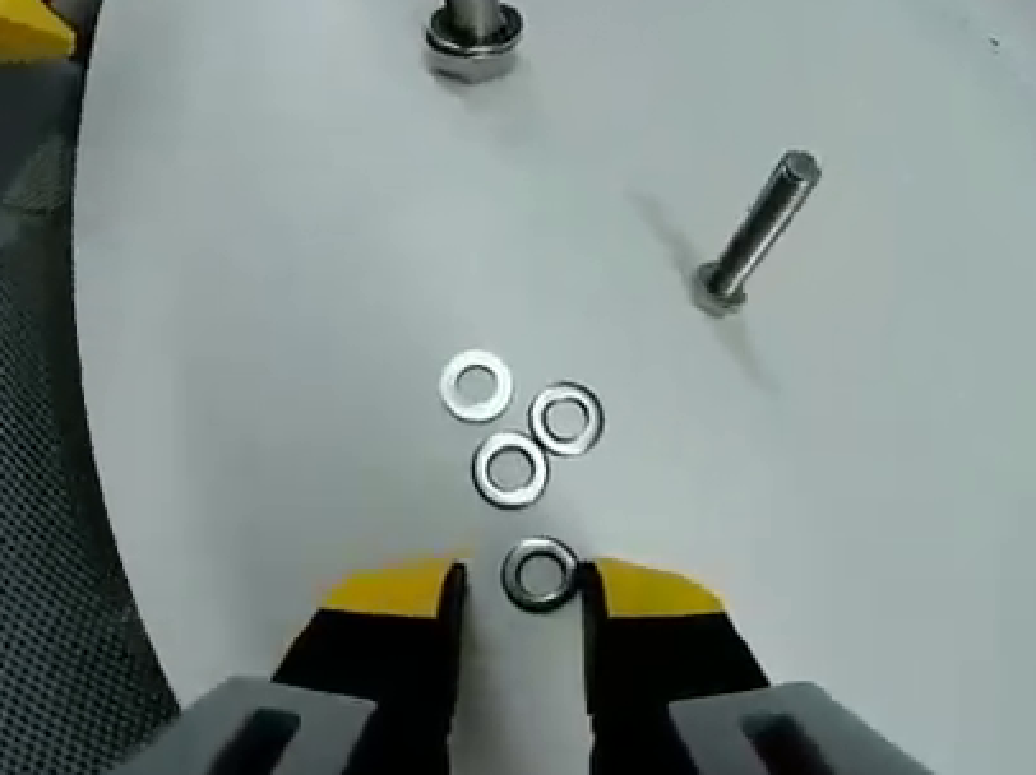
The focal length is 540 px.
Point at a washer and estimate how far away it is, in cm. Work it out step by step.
Location: (478, 411)
Endpoints: (440, 386), (511, 386)
Span in the image = 511 - 440 = 71 px
Actual span: about 1.9 cm
Depth = focal length * actual span / span in the image = 540 * 1.9 / 71 = 14.5 cm
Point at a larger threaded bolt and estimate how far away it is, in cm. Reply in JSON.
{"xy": [797, 174], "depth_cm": 9.9}
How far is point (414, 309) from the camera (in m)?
0.15
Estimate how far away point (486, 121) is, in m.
0.18
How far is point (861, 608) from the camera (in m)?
0.12
